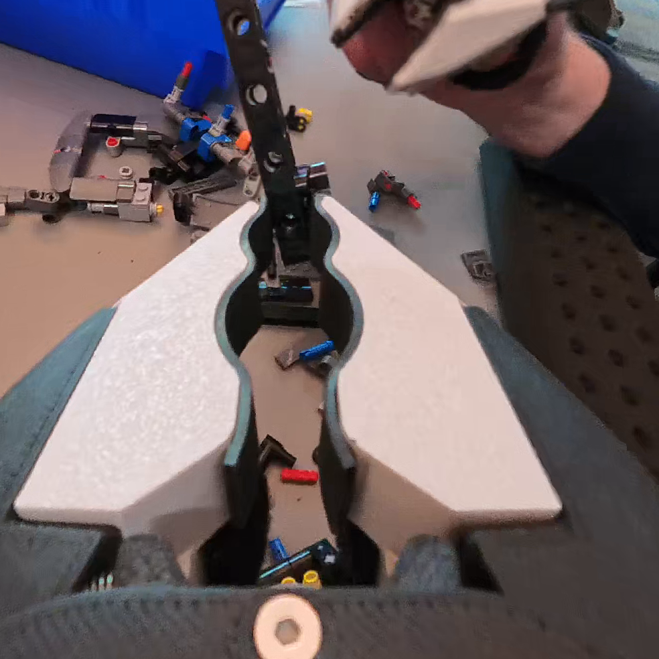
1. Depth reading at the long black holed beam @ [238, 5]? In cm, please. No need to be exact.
~11cm
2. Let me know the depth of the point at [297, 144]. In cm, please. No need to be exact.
~35cm
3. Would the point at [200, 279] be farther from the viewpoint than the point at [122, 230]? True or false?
False
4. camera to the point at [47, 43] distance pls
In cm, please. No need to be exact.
~32cm
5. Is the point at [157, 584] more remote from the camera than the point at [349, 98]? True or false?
False
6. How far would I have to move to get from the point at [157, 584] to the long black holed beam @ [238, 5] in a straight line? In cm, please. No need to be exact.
~11cm
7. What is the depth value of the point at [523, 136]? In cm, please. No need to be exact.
~33cm
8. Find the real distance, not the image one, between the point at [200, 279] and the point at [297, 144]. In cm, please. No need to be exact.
~28cm
